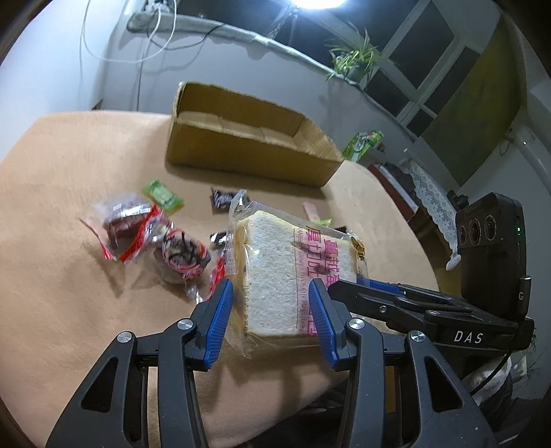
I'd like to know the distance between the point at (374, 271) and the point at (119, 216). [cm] Around 31.4 cm
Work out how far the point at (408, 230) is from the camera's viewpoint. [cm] Around 43.8 cm
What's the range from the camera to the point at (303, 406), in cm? Around 13.1 cm
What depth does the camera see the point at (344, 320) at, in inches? Around 3.2 in
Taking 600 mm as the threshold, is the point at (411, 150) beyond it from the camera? Yes
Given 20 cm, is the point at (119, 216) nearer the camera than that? Yes
